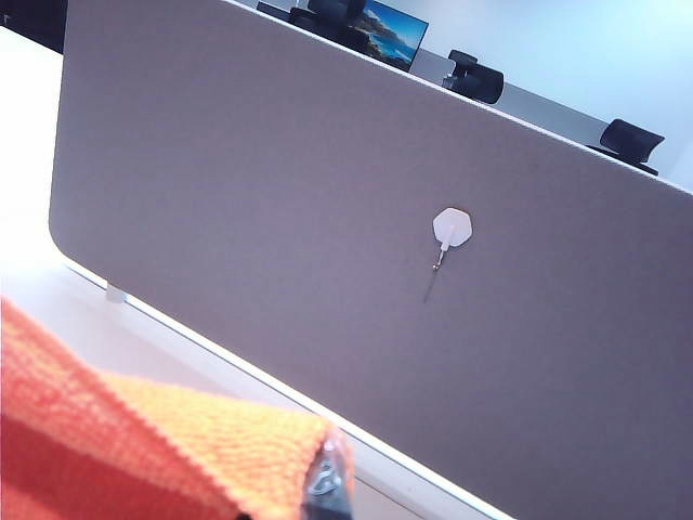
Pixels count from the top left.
Q1. Can you tell if the spot at 255,135 is more than 0.19 m away from the camera?
1) Yes 2) No
A1. 1

Q2. Which would the camera see as farther away: the spot at 48,180 or the spot at 436,115?
1) the spot at 436,115 2) the spot at 48,180
A2. 2

Q3. Which is the far one, the spot at 589,226 or the spot at 14,67?
1) the spot at 14,67 2) the spot at 589,226
A3. 1

Q4. Taking depth into account, what's the distance between the spot at 589,226 and the spot at 14,67?
1) 1.351 m 2) 0.371 m 3) 0.708 m
A4. 1

Q5. From the viewpoint of this shot, is the spot at 306,60 under 0.2 m away?
1) Yes 2) No
A5. 2

Q6. how far away is the spot at 575,359 from the camera in this shot
1) 0.389 m 2) 0.254 m
A6. 1

